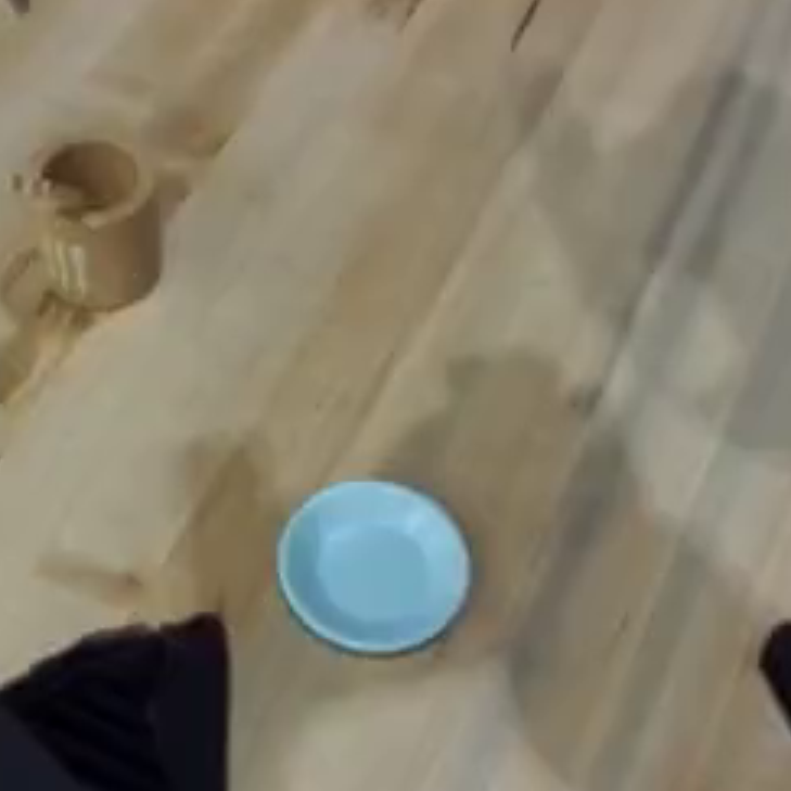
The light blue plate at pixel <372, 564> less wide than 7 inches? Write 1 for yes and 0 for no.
1
